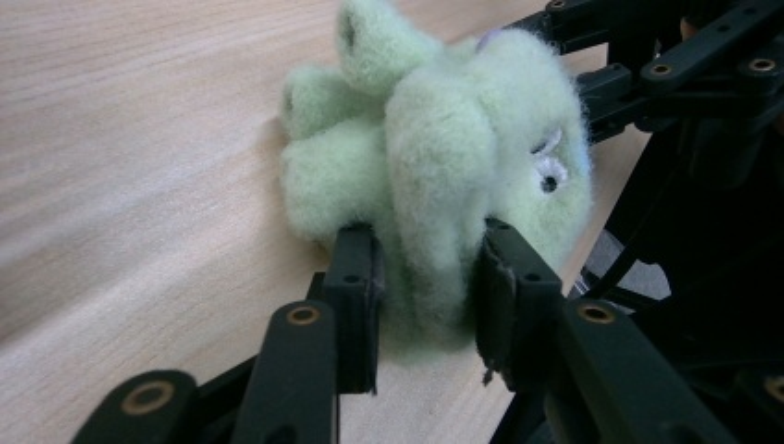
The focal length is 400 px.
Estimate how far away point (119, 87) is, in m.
0.099
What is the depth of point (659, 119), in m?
0.128
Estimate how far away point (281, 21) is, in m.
0.134
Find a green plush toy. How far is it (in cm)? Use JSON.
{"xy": [437, 130], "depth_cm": 8.0}
